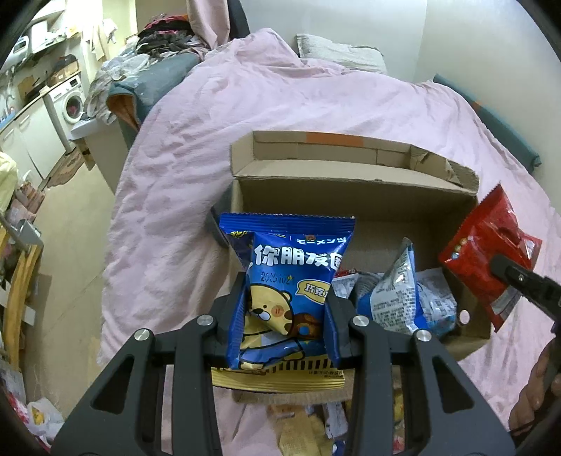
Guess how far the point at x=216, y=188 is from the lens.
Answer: Somewhere near 13.3in.
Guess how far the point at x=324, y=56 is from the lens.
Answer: Somewhere near 39.6in.
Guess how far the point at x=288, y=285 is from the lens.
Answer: Somewhere near 3.8in.
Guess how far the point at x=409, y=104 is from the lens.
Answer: Somewhere near 26.7in.
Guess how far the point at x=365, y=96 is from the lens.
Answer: Somewhere near 26.2in.
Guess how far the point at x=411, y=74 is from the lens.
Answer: Somewhere near 46.4in.
